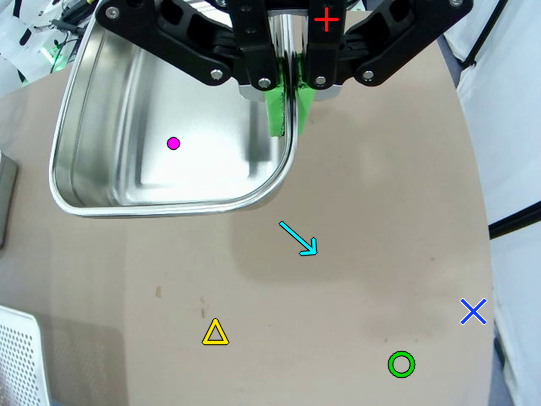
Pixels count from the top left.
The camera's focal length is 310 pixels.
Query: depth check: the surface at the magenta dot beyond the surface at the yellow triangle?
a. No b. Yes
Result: a. No
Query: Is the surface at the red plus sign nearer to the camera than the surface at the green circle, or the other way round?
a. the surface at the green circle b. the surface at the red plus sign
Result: b. the surface at the red plus sign
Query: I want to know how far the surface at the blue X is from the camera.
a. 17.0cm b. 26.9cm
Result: b. 26.9cm
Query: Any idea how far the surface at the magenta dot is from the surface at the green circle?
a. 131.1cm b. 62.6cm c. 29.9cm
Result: c. 29.9cm
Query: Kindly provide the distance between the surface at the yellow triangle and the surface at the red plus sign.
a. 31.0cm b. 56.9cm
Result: a. 31.0cm
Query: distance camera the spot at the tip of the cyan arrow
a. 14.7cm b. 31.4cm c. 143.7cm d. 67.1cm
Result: b. 31.4cm
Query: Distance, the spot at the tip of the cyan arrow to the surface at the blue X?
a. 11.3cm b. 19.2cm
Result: b. 19.2cm
